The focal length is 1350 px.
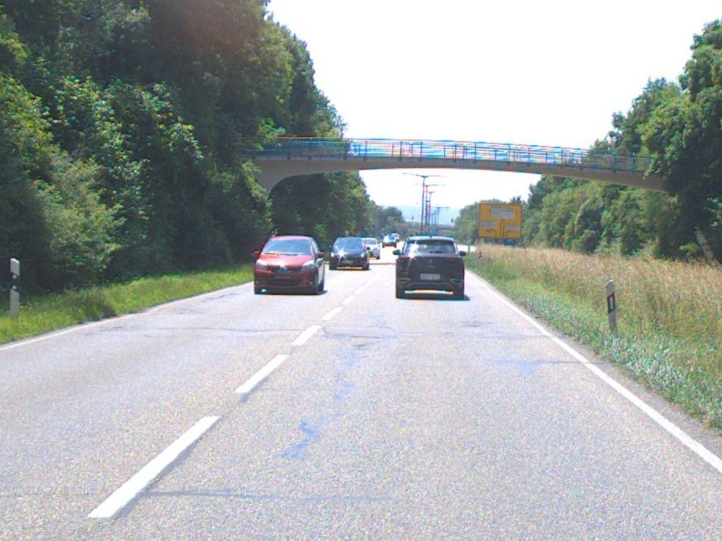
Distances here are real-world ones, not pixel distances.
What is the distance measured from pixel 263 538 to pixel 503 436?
3.83 m

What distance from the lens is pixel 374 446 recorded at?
985cm

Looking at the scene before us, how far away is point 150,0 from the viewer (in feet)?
182

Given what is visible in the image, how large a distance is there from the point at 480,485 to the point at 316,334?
12.7 meters

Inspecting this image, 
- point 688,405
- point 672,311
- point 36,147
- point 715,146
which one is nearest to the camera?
point 688,405

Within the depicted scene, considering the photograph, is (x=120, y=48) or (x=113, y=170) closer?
(x=113, y=170)

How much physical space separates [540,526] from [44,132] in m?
28.3

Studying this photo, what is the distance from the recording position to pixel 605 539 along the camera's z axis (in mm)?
6899

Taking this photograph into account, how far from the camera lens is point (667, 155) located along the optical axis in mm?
74185

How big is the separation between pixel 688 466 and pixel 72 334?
13.5 m

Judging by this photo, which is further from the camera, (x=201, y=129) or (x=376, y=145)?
(x=376, y=145)

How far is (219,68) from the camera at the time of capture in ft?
201

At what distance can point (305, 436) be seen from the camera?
10.4 metres

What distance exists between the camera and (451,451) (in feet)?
31.5

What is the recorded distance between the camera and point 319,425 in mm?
11045

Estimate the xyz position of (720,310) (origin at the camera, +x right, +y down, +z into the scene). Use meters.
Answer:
(5.18, 0.56, 19.19)

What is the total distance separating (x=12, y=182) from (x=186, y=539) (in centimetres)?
2515

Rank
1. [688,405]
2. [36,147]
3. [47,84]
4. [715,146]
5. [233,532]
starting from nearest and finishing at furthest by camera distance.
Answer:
1. [233,532]
2. [688,405]
3. [36,147]
4. [47,84]
5. [715,146]

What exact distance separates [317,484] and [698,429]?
3.83 m

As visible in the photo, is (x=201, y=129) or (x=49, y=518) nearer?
(x=49, y=518)

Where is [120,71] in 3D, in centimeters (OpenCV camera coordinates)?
(-910, -721, 5196)

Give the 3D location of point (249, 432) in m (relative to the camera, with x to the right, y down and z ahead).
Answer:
(-0.85, 1.19, 10.51)

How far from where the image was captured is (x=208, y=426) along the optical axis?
35.7 ft
